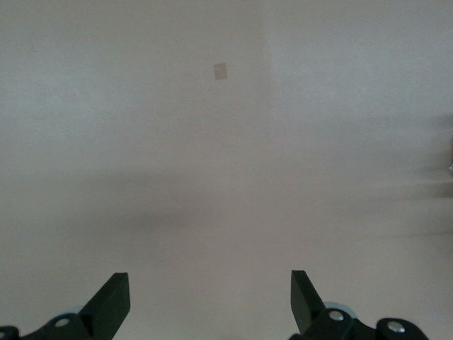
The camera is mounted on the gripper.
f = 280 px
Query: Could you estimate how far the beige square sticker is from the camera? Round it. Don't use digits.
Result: Fifty-four centimetres.
